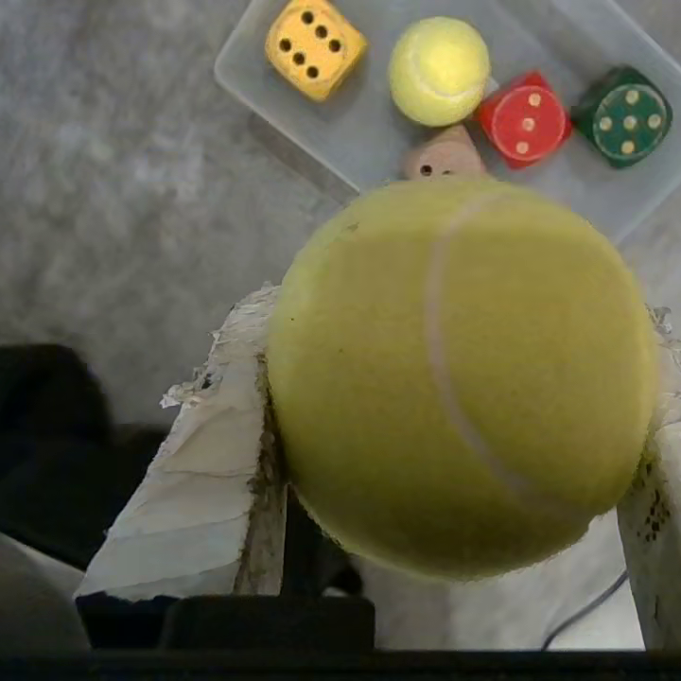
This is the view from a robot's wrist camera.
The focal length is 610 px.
1. Am I right that the red die near x=523, y=120 is wider than 68 millimeters? Write 1 for yes and 0 for no.
0
2. distance camera the peach die near x=443, y=157
Use millimeters. Just the number.
389
